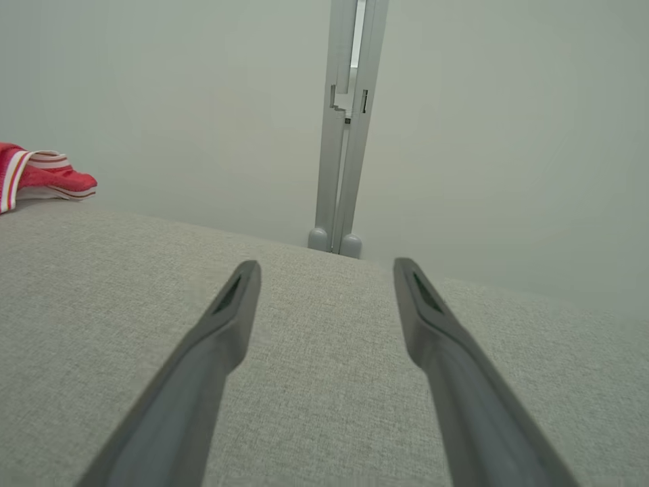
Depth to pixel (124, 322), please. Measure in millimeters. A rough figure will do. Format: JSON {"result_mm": 237}
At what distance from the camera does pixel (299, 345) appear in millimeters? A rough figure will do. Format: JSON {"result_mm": 236}
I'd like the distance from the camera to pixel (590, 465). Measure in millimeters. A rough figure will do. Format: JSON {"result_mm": 186}
